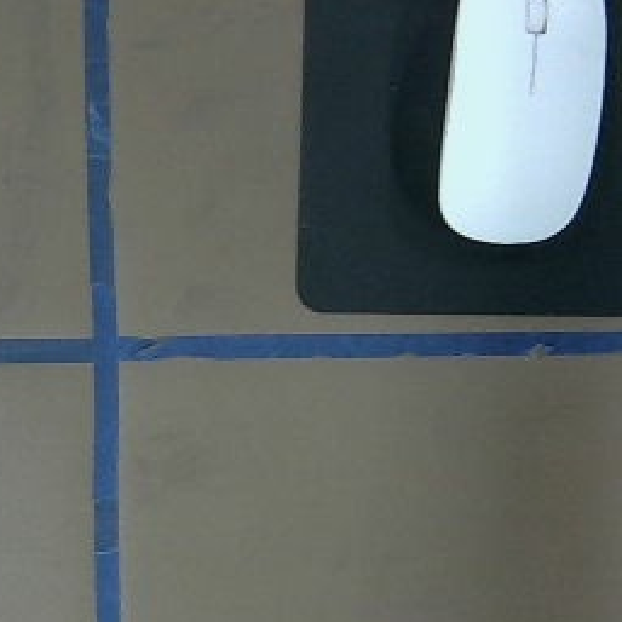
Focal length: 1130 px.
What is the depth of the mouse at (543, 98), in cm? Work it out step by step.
Actual size ~ 5.8 cm
Edge pixels: (449, 88), (601, 105)
Size in the image = sqrt((601 - 449)**2 + (105 - 88)**2) = 153 px
Distance from the camera = focal length * actual size / size in the image = 1130 * 5.8 / 153 = 42.8 cm
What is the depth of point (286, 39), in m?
0.439
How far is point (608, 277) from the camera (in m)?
0.458
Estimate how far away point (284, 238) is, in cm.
45.0
